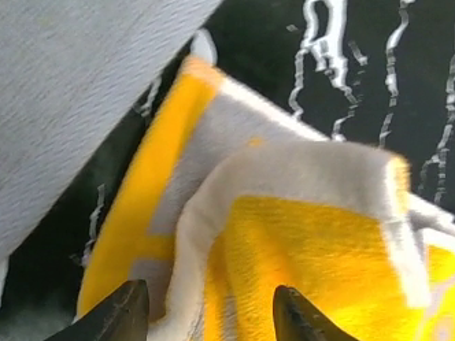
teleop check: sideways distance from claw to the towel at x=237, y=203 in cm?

0.8 centimetres to the right

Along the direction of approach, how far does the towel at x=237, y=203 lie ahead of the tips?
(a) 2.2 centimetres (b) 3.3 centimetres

a

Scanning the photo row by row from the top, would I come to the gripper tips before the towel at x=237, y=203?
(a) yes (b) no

b

